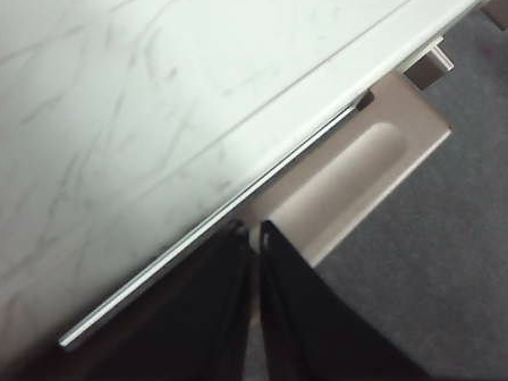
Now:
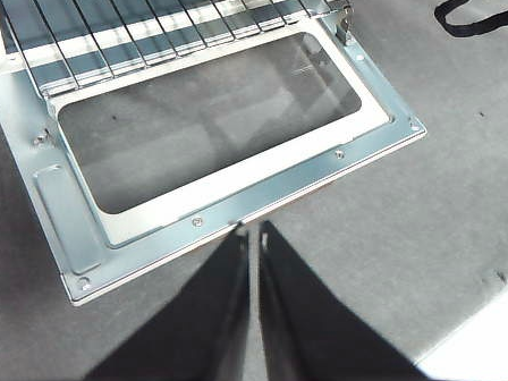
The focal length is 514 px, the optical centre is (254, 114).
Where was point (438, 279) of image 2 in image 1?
out of view
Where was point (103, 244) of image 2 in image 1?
out of view
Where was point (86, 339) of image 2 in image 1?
out of view
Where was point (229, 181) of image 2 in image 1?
out of view
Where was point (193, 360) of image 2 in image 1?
on the gripper
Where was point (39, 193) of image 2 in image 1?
out of view
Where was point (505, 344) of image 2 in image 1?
out of view
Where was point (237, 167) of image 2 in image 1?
out of view
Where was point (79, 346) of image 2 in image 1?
out of view
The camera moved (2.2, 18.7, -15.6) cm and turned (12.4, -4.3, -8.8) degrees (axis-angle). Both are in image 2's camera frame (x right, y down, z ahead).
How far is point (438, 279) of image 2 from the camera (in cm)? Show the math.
Same point in image 1: out of view, so can't triangulate
Depth by eye ~ 40.0 cm
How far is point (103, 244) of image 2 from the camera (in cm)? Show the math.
Same point in image 1: out of view, so can't triangulate
Depth by eye ~ 30.7 cm
